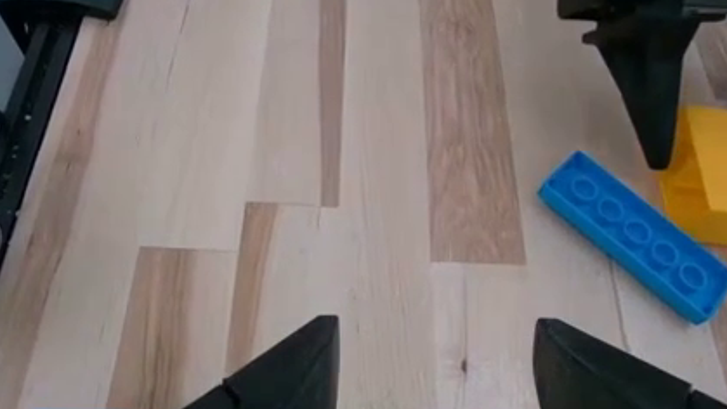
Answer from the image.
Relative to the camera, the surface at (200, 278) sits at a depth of 24.8cm.
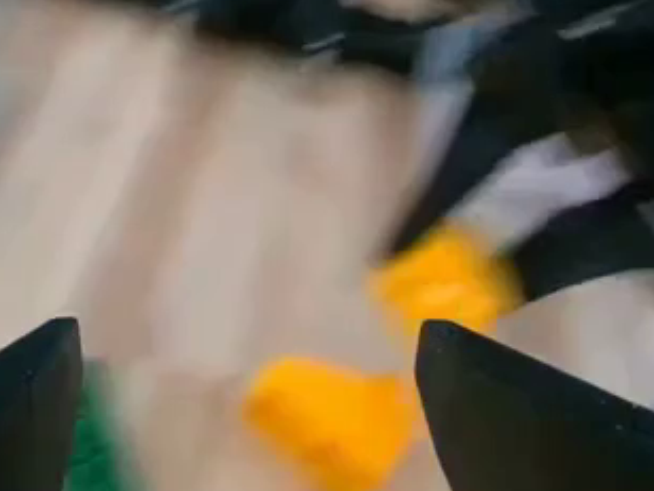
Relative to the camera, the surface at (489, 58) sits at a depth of 23.9cm.
